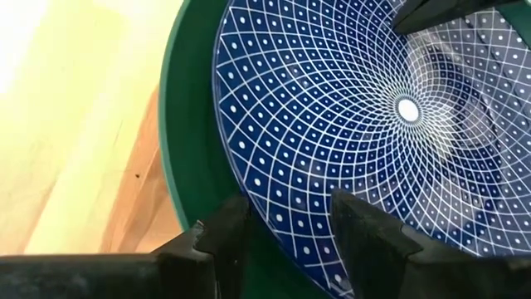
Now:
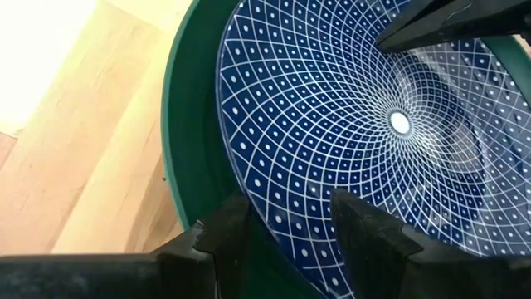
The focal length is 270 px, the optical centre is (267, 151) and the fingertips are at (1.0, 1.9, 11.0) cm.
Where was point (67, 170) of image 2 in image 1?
[34, 170]
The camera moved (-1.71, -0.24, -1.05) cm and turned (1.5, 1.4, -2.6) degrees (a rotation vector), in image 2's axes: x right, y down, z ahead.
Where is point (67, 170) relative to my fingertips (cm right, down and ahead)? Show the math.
Match in image 1: (34, 170)
Lens distortion: small
Corrected for the turn = (34, 170) rotated by (-1.5, -1.4, 2.6) degrees = (21, 167)
Parallax in x = 21 - 67 = -46 px
Pixels from centre = 21 - 267 = -246 px
Depth = (focal length × move right - pixels from centre × move ahead) / parallax = (270 × (-1.71) - (-246) × (-1.05)) / (-46) = (-461.7 - 258.3) / (-46) = -720 / (-46) = 15.7 cm
Right of the camera ≈ -11.8 cm
Down from the camera ≈ 1.1 cm
Offset = (right, down, depth) - fingertips = (-11.8, 1.1, 15.7) - (1.0, 1.9, 11.0) = (-12.8, -0.8, 4.7) cm
If I closed now, would that point be between the fingertips? no
